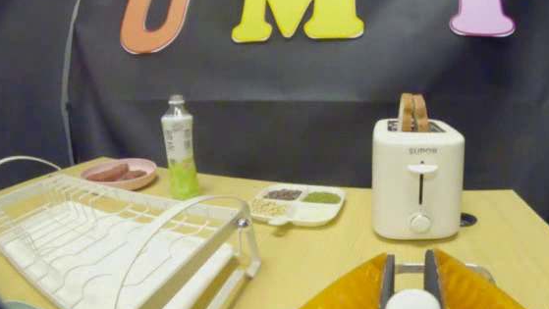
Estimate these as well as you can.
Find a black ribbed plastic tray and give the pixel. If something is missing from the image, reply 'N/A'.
N/A
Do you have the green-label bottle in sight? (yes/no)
Yes.
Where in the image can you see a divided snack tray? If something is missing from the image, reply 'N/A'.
(298, 203)
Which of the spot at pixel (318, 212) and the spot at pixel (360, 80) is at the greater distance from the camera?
The spot at pixel (360, 80) is farther.
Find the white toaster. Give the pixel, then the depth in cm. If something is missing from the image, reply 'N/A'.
(417, 181), 36.5 cm
